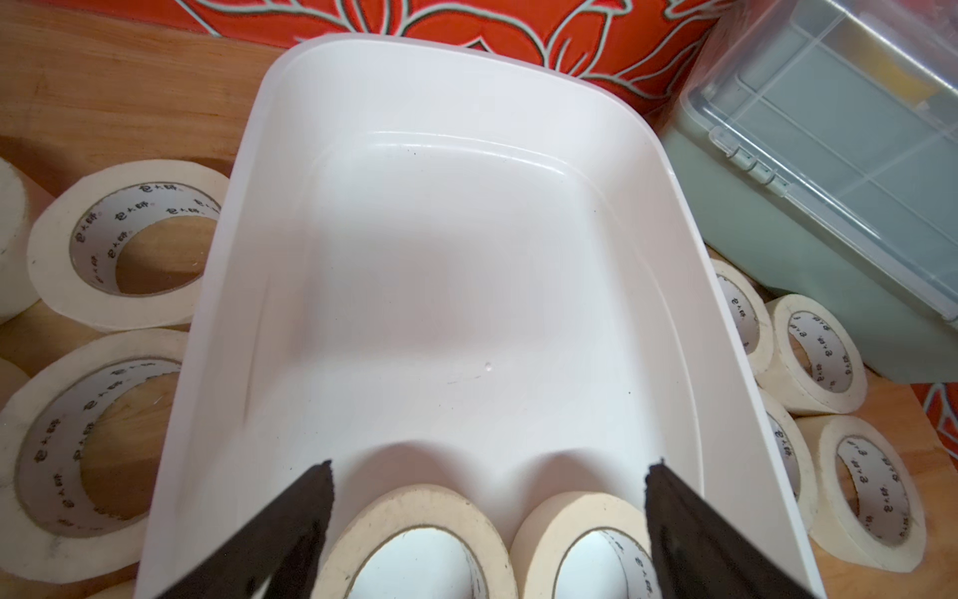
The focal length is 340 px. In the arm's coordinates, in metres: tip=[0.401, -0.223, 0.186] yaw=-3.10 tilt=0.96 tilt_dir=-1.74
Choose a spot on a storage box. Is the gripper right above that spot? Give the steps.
Storage box: at (460, 321)
Going straight down, the gripper lands at: (419, 472)
Gap right in the picture ~ 0.025 m
Gap up in the picture ~ 0.106 m
Picture right, in the arm's axes = (cos(yaw), sin(yaw)) = (cos(-3.10), sin(-3.10)) = (-0.999, -0.042)
Picture up, in the arm's axes = (-sin(yaw), cos(yaw)) = (0.042, -0.999)
Move = gap right * picture right + gap up * picture up = 0.025 * (-0.999, -0.042) + 0.106 * (0.042, -0.999) = (-0.021, -0.107) m
Goal = tip + move = (0.401, -0.223) + (-0.021, -0.107) = (0.380, -0.330) m
Distance to move = sqrt((-0.021)**2 + (-0.107)**2) = 0.109 m
Lined up (within 0.02 m)? 0.109 >= 0.02, so no
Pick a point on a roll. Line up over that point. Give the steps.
Roll: at (134, 194)
Going straight down, the gripper lands at: (419, 472)
Gap right in the picture ~ -0.208 m
Gap up in the picture ~ 0.158 m
Picture right, in the arm's axes = (cos(yaw), sin(yaw)) = (cos(-3.10), sin(-3.10)) = (-0.999, -0.042)
Picture up, in the arm's axes = (-sin(yaw), cos(yaw)) = (0.042, -0.999)
Move = gap right * picture right + gap up * picture up = -0.208 * (-0.999, -0.042) + 0.158 * (0.042, -0.999) = (0.214, -0.149) m
Goal = tip + move = (0.401, -0.223) + (0.214, -0.149) = (0.615, -0.372) m
Distance to move = sqrt(0.214**2 + (-0.149)**2) = 0.261 m
Lined up before moving (within 0.02 m)? 0.261 >= 0.02, so no
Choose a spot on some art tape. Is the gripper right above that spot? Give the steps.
Art tape: at (879, 537)
Going straight down, the gripper lands at: (419, 472)
Gap right in the picture ~ 0.383 m
Gap up in the picture ~ -0.048 m
Picture right, in the arm's axes = (cos(yaw), sin(yaw)) = (cos(-3.10), sin(-3.10)) = (-0.999, -0.042)
Picture up, in the arm's axes = (-sin(yaw), cos(yaw)) = (0.042, -0.999)
Move = gap right * picture right + gap up * picture up = 0.383 * (-0.999, -0.042) + (-0.048) * (0.042, -0.999) = (-0.385, 0.032) m
Goal = tip + move = (0.401, -0.223) + (-0.385, 0.032) = (0.016, -0.191) m
Distance to move = sqrt((-0.385)**2 + 0.032**2) = 0.386 m
Lined up (within 0.02 m)? 0.386 >= 0.02, so no
